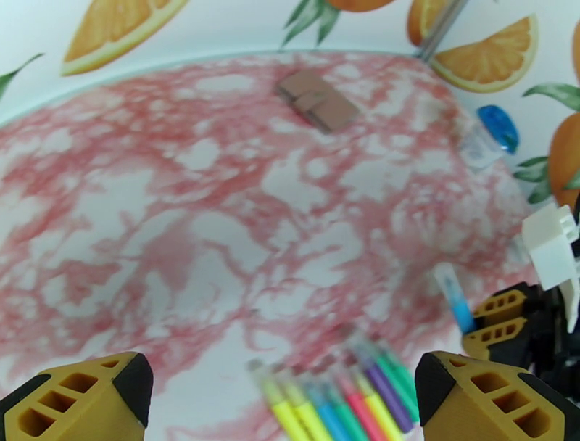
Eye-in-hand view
**Which is nearest the camera out of point 318,128 and point 460,134? Return JSON.**
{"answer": "point 318,128"}

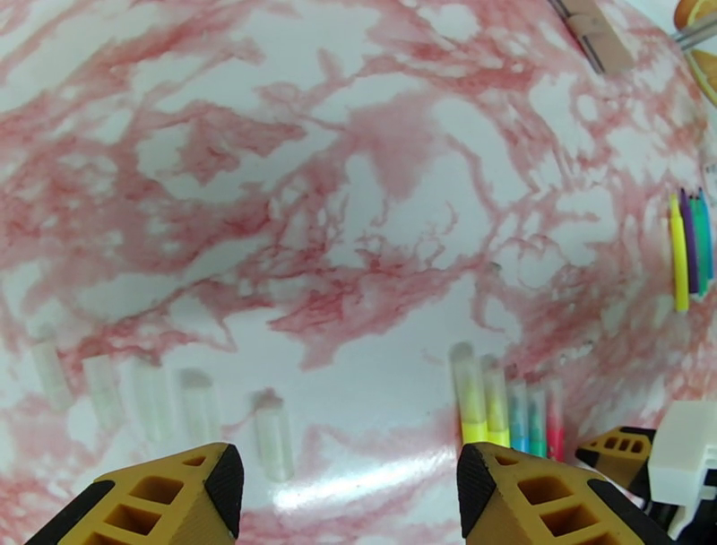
**Which is nearest the camera out of point 161,479 and point 328,80? Return JSON.**
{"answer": "point 161,479"}

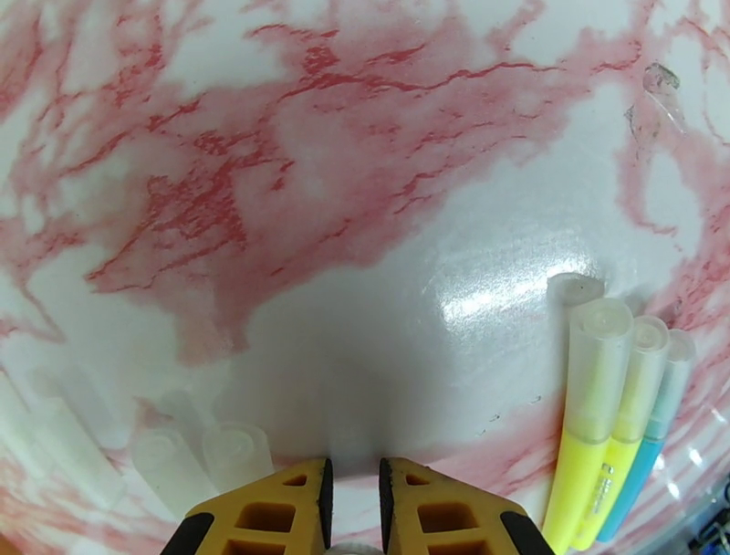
**Which is nearest the camera out of point 151,490 and point 262,273? Return JSON.**
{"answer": "point 262,273"}

